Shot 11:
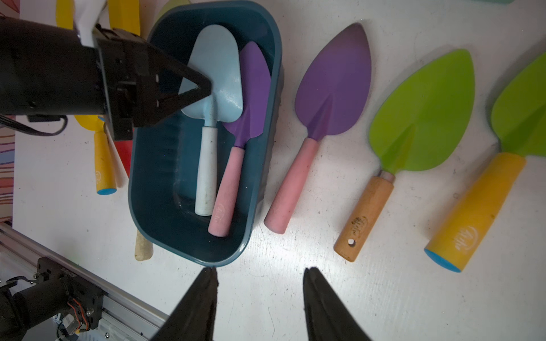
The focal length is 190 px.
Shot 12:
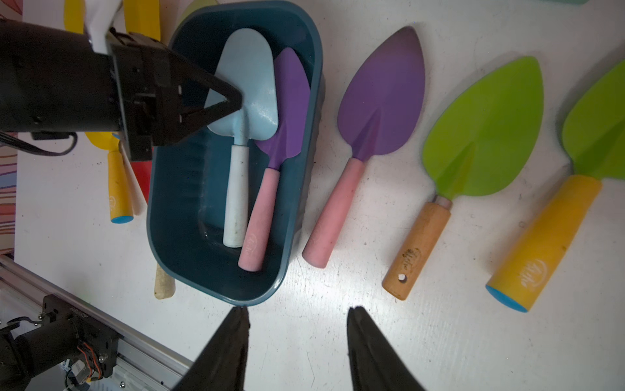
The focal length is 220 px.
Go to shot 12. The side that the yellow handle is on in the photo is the right.
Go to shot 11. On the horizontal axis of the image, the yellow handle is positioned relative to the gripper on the right.
